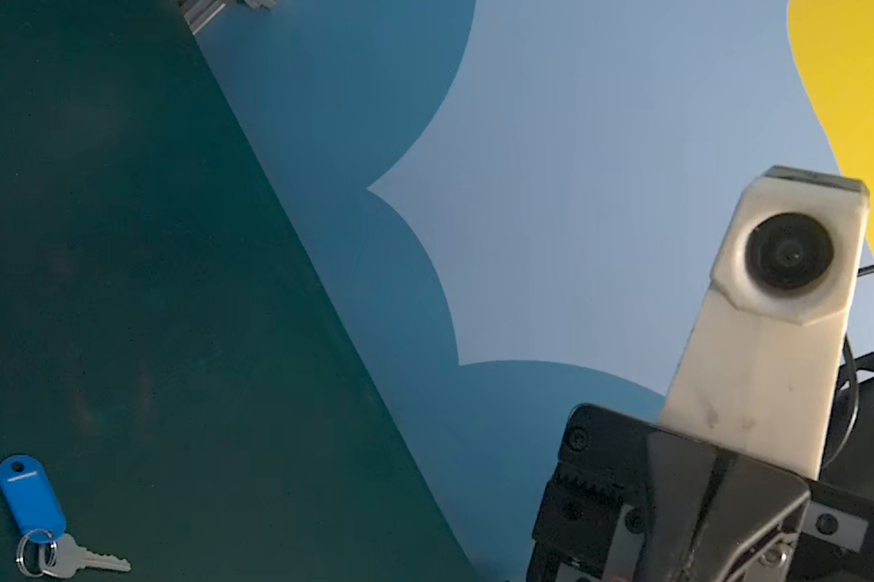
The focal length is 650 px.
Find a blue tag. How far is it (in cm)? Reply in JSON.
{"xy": [19, 474], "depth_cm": 34.3}
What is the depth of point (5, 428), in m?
0.350
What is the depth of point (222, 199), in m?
0.598
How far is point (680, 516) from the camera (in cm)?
17.2
